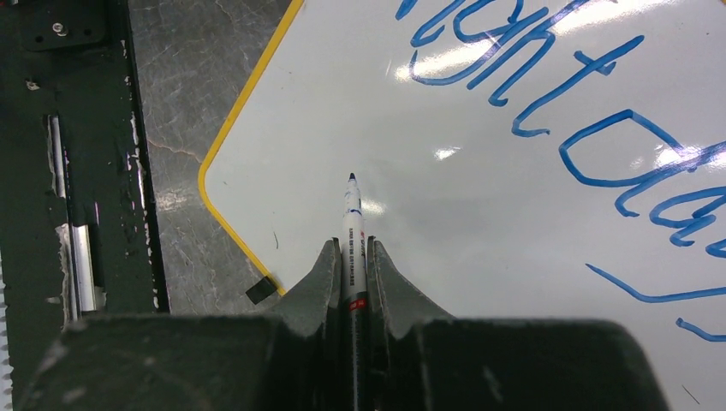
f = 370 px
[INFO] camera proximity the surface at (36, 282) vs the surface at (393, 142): the surface at (393, 142)
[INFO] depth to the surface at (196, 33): 335 millimetres
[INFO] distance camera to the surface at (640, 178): 160 millimetres
